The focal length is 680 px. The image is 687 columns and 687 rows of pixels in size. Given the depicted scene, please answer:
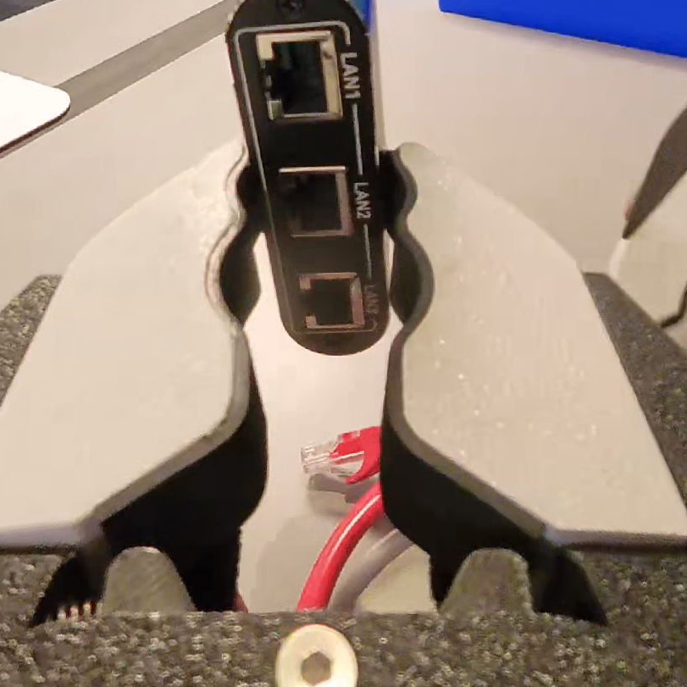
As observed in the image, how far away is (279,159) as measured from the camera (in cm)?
10.7

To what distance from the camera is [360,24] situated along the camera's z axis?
0.295 feet

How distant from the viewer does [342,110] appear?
0.326 ft

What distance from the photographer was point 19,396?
77 mm

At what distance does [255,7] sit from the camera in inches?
3.53
